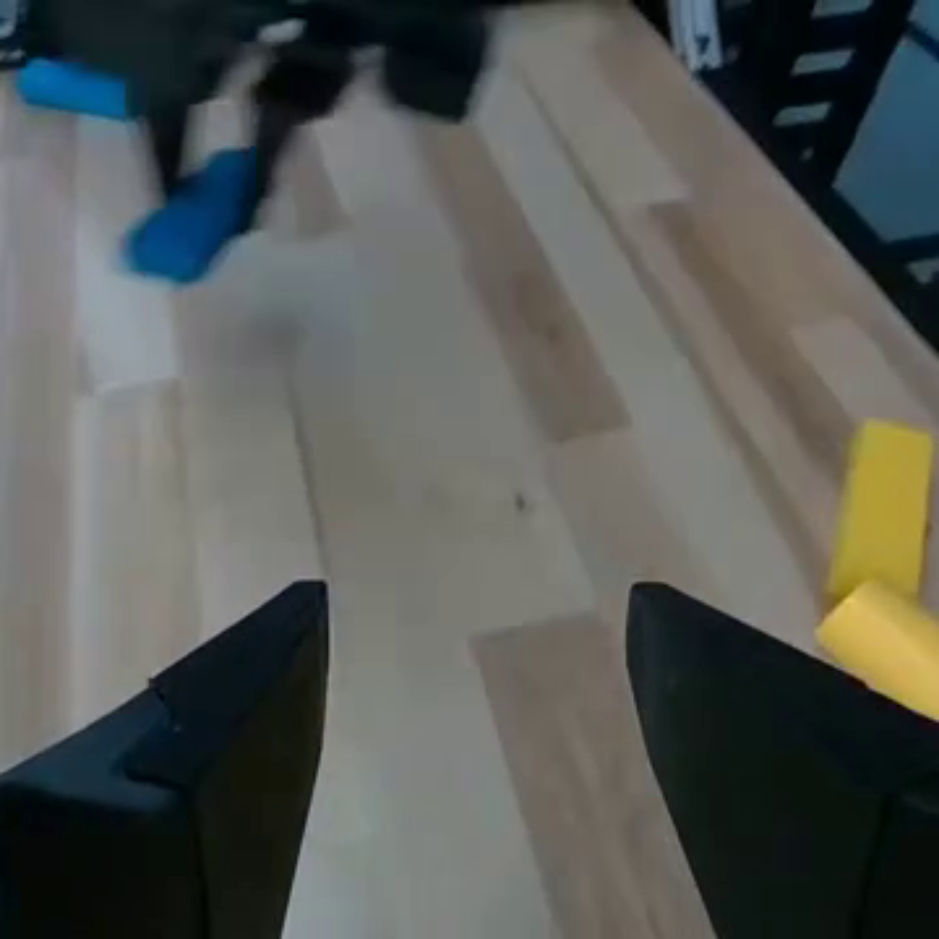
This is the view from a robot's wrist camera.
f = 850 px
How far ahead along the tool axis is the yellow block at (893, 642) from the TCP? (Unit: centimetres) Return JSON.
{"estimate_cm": 12.3}
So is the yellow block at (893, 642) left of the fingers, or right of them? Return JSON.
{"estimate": "right"}
